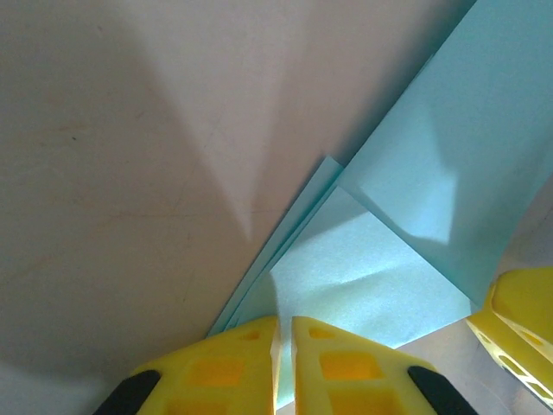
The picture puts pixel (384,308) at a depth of 11 cm.
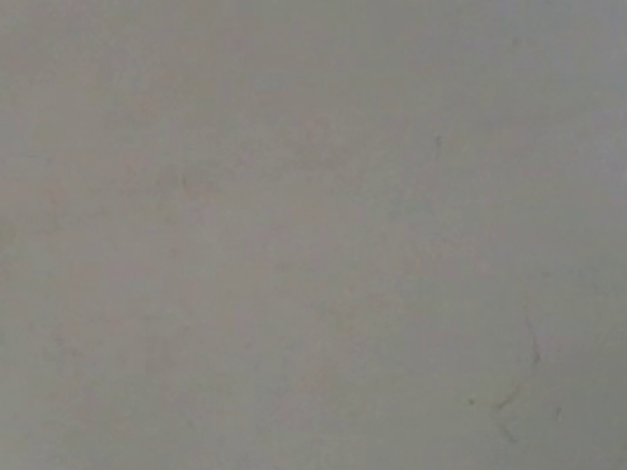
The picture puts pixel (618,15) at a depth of 16 cm.
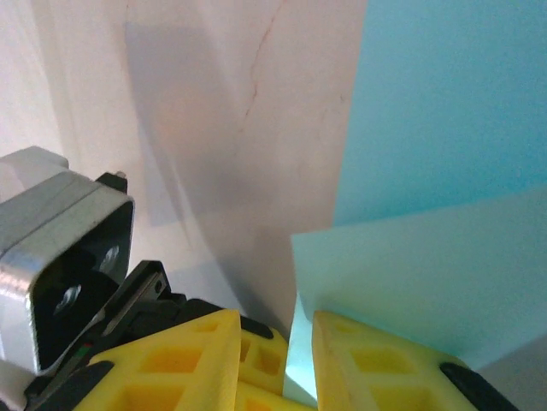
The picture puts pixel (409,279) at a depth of 9 cm.
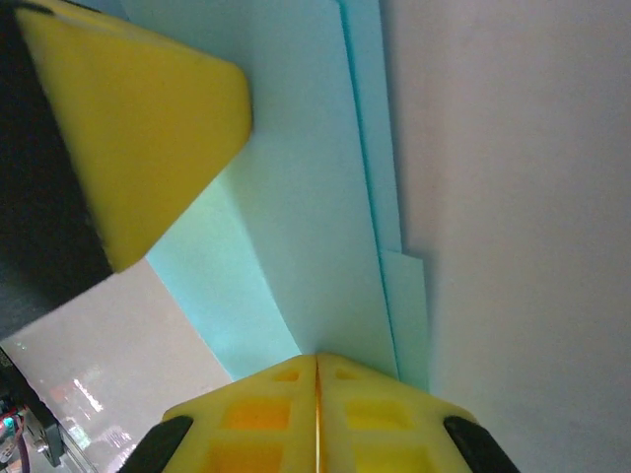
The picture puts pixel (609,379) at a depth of 6 cm.
